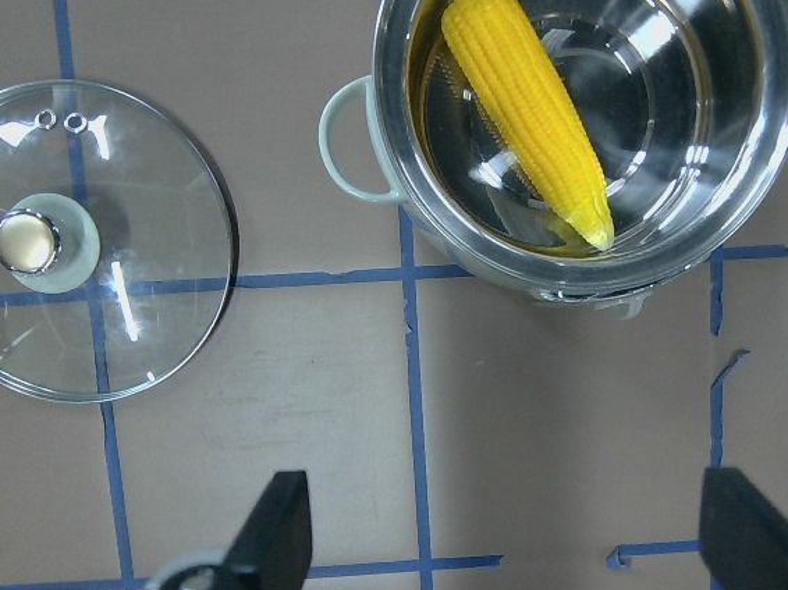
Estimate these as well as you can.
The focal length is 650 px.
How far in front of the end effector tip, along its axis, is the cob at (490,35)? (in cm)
~27.6 cm
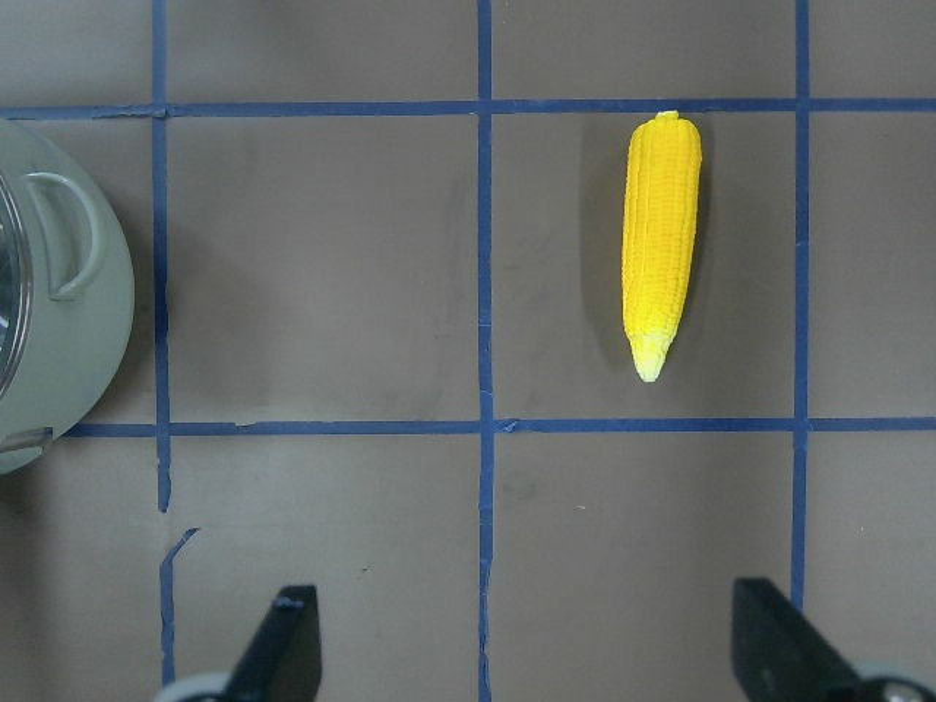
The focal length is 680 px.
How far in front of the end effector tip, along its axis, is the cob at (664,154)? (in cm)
~31.8 cm
